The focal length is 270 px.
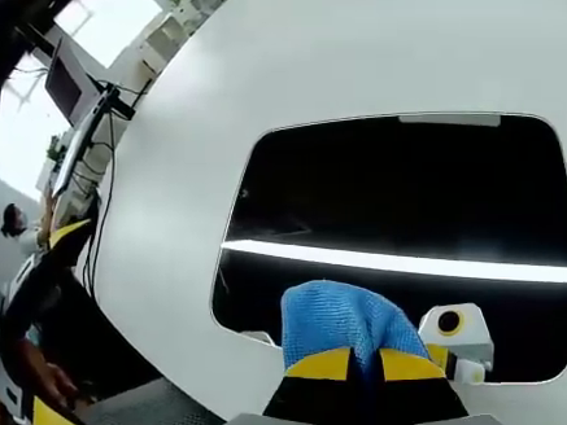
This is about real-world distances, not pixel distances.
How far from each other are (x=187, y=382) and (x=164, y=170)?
24.9cm

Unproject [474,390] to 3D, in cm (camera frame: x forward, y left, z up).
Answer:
(8.5, -8.5, -8.6)

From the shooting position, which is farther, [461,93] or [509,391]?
[461,93]

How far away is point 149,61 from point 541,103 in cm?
515.1

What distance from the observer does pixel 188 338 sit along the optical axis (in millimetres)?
200

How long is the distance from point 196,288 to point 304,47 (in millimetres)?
280

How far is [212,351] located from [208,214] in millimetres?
115

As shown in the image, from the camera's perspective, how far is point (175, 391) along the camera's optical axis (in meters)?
0.20

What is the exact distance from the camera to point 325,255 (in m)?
0.16

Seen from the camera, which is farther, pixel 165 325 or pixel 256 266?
pixel 165 325

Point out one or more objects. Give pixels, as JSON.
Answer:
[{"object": "mirror", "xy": [400, 237]}]

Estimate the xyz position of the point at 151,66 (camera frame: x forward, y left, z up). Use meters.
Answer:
(3.883, 2.459, 2.495)

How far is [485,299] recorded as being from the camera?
9.8cm

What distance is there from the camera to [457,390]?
0.297ft

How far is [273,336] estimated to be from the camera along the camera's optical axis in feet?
0.51

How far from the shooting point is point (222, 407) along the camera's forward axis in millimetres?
160

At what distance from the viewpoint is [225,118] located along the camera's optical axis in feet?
0.96

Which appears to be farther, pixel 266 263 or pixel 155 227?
pixel 155 227
